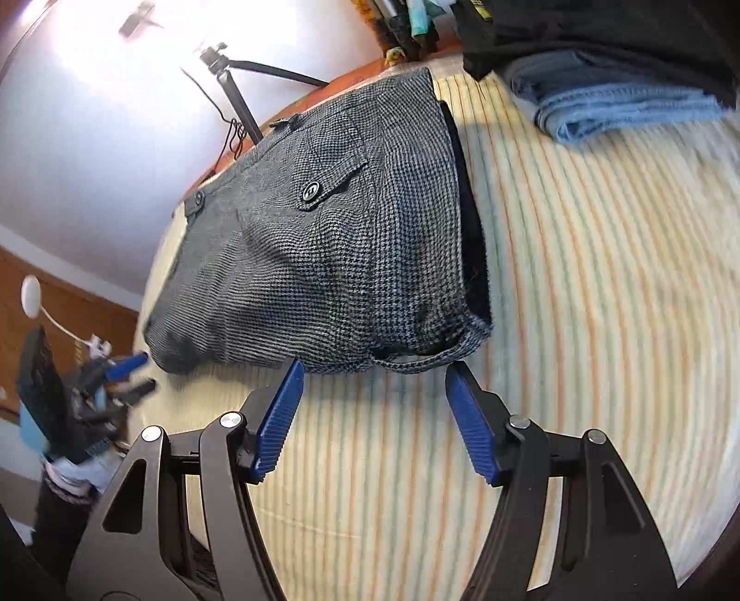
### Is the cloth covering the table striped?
Yes, the cloth has stripes.

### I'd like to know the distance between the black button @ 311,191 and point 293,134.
~3.4 in

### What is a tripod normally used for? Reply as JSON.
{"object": "tripod", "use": "holding a camera or other device steady"}

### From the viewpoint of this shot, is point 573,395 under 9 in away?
Yep

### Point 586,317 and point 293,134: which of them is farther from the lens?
Point 293,134

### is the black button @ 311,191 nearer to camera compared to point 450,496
Nope

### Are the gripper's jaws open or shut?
The gripper's jaws are open.

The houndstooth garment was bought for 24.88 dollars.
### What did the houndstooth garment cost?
The houndstooth garment cost 24.88 dollars.

